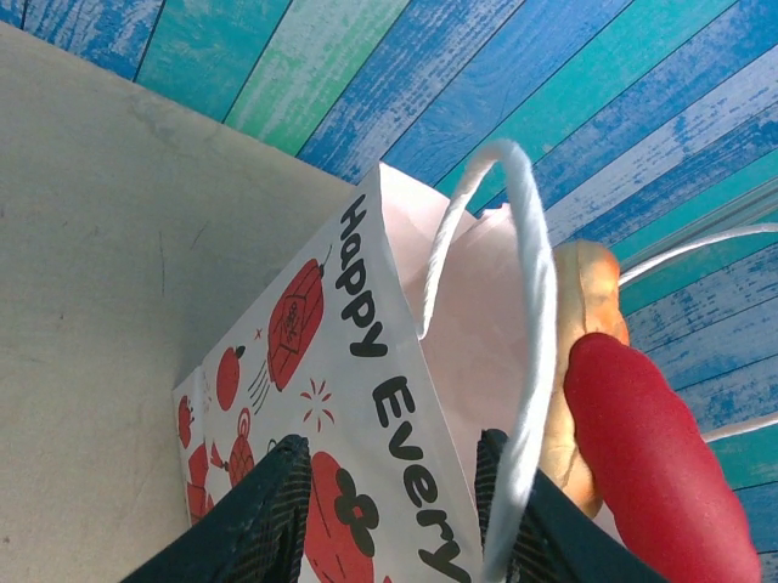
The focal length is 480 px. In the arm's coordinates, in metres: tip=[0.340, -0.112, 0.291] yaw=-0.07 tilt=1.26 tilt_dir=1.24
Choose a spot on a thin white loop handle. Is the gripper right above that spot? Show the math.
Thin white loop handle: at (519, 458)
Spot straight below the gripper: (394, 456)
Error right in the picture ~ 0.003 m
Error up in the picture ~ -0.009 m
Picture right, in the arm's axes = (cos(yaw), sin(yaw)) = (cos(-0.07), sin(-0.07)) = (0.998, -0.070)
Picture up, in the arm's axes = (-sin(yaw), cos(yaw)) = (0.070, 0.998)
Move = error right * picture right + error up * picture up = 0.003 * (0.998, -0.070) + (-0.009) * (0.070, 0.998) = (0.002, -0.009) m
Goal = tip + move = (0.340, -0.112) + (0.002, -0.009) = (0.342, -0.121) m
Length of the move = sqrt(0.002**2 + (-0.009)**2) = 0.009 m
Lined up (within 0.02 m)? 0.009 < 0.02, so yes
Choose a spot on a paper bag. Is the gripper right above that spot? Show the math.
Paper bag: at (322, 364)
Spot straight below the gripper: (394, 456)
Error right in the picture ~ 0.019 m, after correcting for the viewing angle (in raw pixels, the point is left of the landing spot)
Error up in the picture ~ 0.061 m
Picture right, in the arm's axes = (cos(yaw), sin(yaw)) = (cos(-0.07), sin(-0.07)) = (0.998, -0.070)
Picture up, in the arm's axes = (-sin(yaw), cos(yaw)) = (0.070, 0.998)
Move = error right * picture right + error up * picture up = 0.019 * (0.998, -0.070) + 0.061 * (0.070, 0.998) = (0.023, 0.060) m
Goal = tip + move = (0.340, -0.112) + (0.023, 0.060) = (0.363, -0.052) m
Length of the move = sqrt(0.023**2 + 0.060**2) = 0.064 m
Lined up (within 0.02 m)? 0.064 >= 0.02, so no
